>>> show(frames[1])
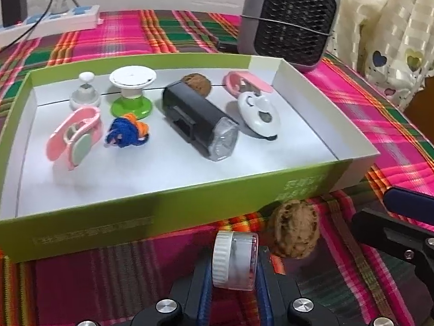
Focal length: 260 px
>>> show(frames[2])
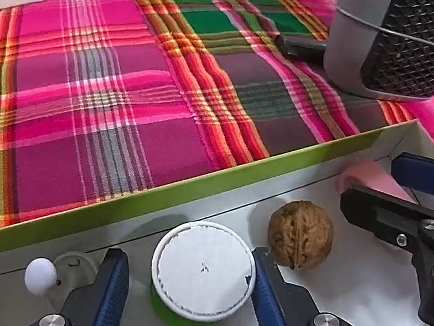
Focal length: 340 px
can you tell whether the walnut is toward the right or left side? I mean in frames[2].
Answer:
Right
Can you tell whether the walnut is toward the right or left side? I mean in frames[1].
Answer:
Right
